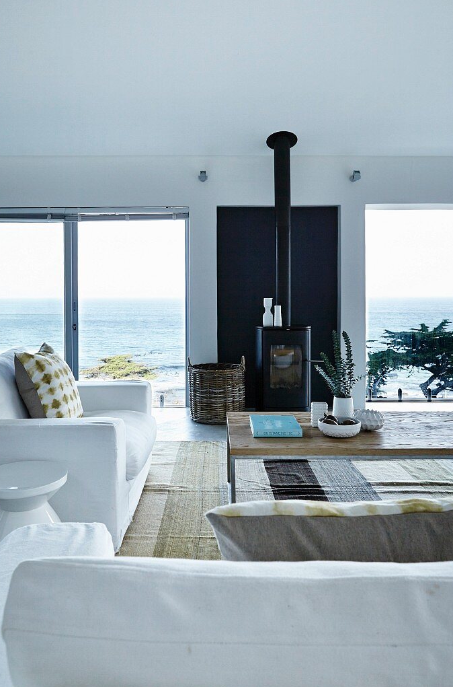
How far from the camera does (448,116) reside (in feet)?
14.1

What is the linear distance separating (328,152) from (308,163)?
0.23m

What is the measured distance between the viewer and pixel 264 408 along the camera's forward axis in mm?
4513

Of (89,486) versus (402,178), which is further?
(402,178)

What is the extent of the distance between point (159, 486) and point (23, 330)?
3159mm

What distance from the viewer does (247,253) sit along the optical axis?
5.15 meters

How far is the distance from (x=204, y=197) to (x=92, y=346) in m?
1.98

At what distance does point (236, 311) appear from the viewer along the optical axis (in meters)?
5.18

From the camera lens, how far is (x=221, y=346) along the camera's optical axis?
5.20 metres

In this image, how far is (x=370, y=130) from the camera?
453 centimetres

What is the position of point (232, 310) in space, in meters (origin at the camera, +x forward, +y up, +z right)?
(5.18, 0.35, 0.07)

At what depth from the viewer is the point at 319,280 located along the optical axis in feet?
17.0

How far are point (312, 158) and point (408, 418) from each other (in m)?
3.20

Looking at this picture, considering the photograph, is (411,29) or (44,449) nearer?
(44,449)

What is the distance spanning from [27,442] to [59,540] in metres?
1.14

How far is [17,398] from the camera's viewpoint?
2.34m

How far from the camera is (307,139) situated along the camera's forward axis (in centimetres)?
465

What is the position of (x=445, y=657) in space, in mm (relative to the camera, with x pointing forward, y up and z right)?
(508, -319, 223)

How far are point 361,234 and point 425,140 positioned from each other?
1.04 meters

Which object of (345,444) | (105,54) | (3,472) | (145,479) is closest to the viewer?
(3,472)

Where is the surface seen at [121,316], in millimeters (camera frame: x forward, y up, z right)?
(5276, 292, -1130)

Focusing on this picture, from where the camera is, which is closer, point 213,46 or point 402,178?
point 213,46

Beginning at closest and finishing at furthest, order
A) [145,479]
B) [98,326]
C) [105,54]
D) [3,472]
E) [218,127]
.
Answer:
[3,472], [145,479], [105,54], [218,127], [98,326]
